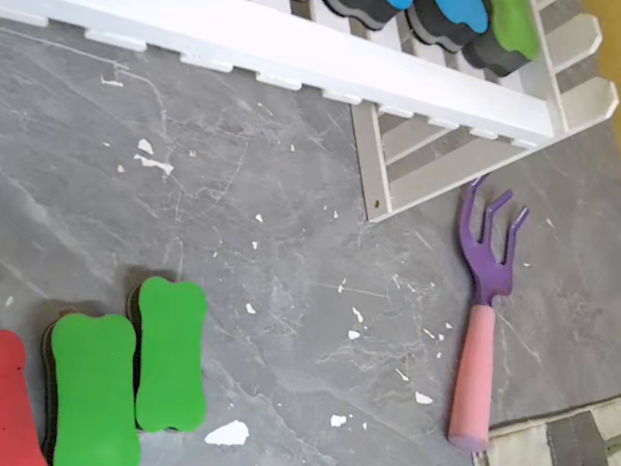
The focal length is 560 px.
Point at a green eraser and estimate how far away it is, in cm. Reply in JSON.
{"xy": [169, 407], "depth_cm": 27.4}
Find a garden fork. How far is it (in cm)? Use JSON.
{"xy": [493, 274], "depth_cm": 45.6}
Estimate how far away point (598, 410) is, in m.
0.49
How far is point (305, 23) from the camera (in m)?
0.21
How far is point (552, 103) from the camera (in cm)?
29.3
